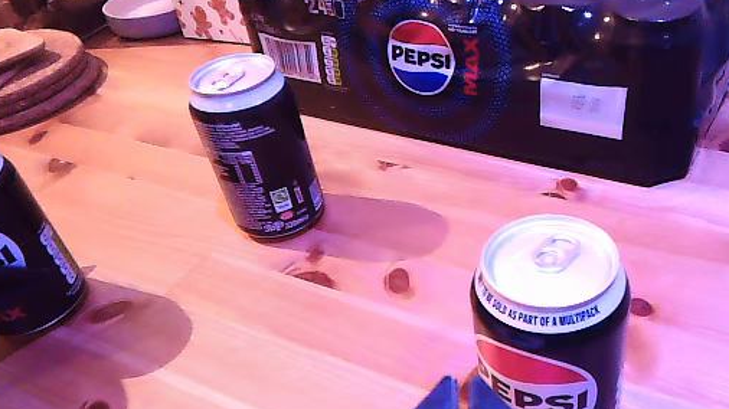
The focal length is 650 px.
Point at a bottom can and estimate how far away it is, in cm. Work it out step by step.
Position in the image: (549, 288)
Edges: (475, 332), (623, 348)
Span in pixels = sqrt((623 - 475)**2 + (348 - 332)**2) = 149 px
Physical span ~ 5.8 cm
Distance from the camera = focal length * physical span / span in pixels = 650 * 5.8 / 149 = 25.3 cm
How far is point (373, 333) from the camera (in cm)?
39.2
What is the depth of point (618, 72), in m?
0.427
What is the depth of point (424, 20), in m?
0.478
